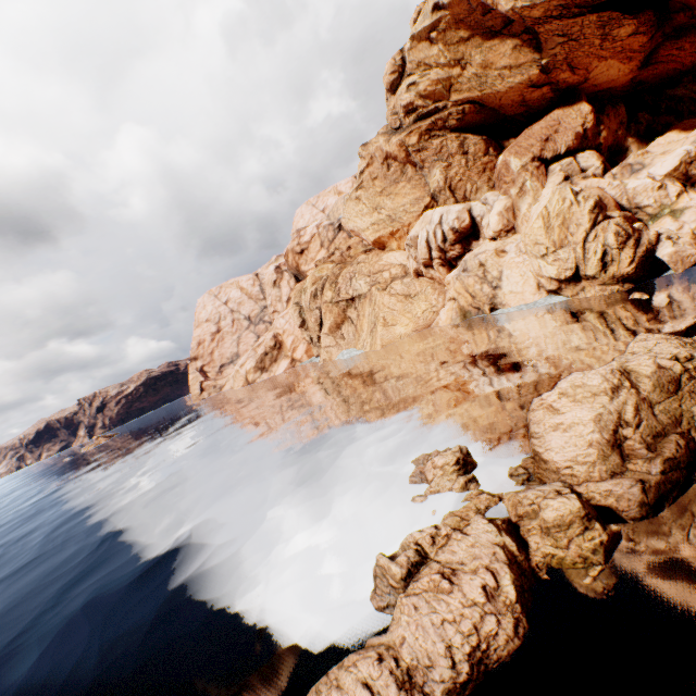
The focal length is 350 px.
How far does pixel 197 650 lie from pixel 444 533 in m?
7.34

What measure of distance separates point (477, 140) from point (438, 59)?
9430mm

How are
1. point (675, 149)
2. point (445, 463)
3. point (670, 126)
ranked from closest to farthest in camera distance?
point (445, 463)
point (675, 149)
point (670, 126)

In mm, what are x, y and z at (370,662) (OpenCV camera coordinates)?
(411, 5803, 6414)

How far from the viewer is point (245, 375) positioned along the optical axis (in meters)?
72.9

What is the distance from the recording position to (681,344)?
11.4 m

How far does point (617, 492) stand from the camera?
7781mm

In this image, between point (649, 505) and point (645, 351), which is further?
point (645, 351)

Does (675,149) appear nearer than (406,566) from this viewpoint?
No

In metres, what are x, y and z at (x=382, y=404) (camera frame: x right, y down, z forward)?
(2.24, 3.67, 22.80)

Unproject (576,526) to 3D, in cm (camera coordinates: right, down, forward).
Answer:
(469, 367, 714)

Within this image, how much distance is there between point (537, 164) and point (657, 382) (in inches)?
1259

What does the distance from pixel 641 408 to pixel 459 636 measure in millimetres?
6687

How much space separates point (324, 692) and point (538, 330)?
76.2ft

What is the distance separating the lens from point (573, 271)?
2606cm

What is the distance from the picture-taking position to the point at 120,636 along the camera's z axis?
11227 millimetres

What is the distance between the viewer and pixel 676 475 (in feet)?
25.5

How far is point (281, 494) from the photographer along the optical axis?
16312 millimetres

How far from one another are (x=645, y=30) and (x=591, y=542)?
39652 millimetres

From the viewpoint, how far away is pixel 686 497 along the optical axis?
25.0 feet

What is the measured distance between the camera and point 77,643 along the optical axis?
1188 centimetres

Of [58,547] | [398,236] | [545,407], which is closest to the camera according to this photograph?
[545,407]
